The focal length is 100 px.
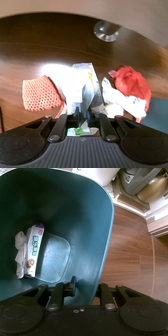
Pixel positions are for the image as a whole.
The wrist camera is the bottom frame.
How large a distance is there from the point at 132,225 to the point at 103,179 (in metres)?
0.289

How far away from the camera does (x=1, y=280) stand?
0.487ft

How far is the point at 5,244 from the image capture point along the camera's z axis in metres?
0.164

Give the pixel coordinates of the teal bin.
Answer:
(107,240)

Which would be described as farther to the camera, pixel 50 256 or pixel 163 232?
pixel 163 232

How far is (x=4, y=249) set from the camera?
0.534 ft

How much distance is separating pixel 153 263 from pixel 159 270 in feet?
0.363

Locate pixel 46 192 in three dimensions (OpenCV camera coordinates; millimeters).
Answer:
(-64, -104, 139)

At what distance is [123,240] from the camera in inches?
17.45

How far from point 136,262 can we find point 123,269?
0.311 ft

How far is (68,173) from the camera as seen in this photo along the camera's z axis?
10.2 cm

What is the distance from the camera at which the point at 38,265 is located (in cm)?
25.0

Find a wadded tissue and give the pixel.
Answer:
[21, 250]

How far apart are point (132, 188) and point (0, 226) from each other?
0.538m

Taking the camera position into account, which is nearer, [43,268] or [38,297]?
[38,297]

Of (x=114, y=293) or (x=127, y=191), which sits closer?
(x=114, y=293)

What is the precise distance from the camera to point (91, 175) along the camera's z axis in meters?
0.382

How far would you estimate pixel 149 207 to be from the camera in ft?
1.507

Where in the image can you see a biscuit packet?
[34, 250]

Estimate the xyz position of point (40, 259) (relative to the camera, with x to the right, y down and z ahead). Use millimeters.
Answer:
(-119, 19, 251)
